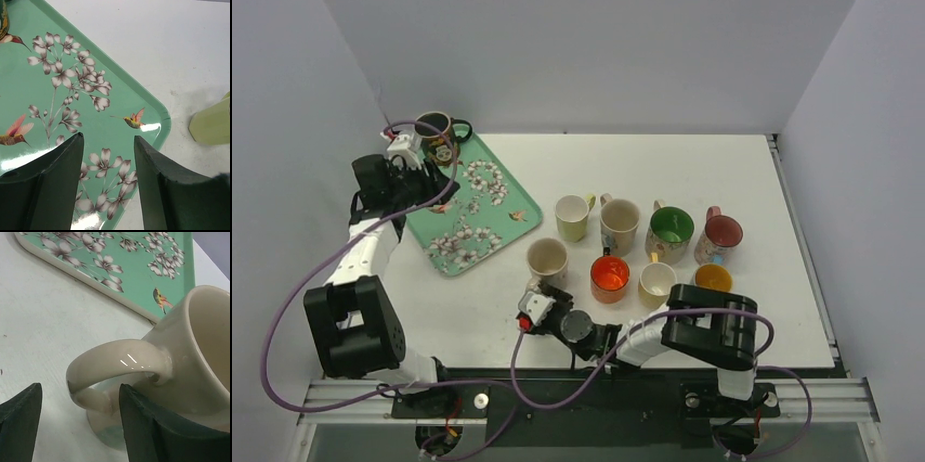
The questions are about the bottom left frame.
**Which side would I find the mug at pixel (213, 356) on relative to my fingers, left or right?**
Right for the mug at pixel (213, 356).

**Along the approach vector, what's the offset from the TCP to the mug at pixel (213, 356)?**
I'd say 0.034 m.

